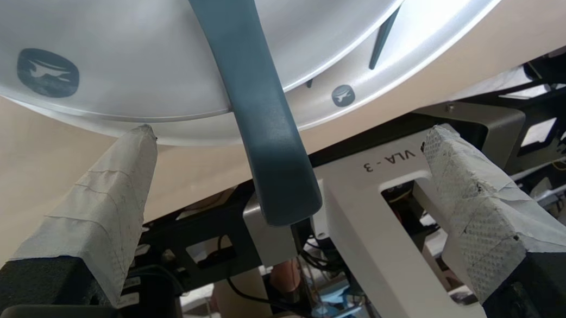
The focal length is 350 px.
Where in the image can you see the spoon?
(260, 122)

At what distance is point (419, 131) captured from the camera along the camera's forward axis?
1.288 ft

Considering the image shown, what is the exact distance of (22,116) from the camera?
19.8 cm

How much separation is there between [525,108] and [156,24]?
1.409 feet

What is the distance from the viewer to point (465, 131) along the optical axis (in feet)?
1.374

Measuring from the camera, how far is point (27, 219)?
23.5 cm

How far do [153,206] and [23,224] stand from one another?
0.304ft

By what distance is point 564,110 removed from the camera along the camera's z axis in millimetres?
446

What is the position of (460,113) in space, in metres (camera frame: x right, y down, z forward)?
(0.206, -0.054, 0.423)

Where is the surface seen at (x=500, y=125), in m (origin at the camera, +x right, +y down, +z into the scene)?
(0.246, -0.039, 0.415)

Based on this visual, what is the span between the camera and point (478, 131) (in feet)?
1.365

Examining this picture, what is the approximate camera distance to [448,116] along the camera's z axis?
421 mm

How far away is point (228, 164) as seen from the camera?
247 millimetres
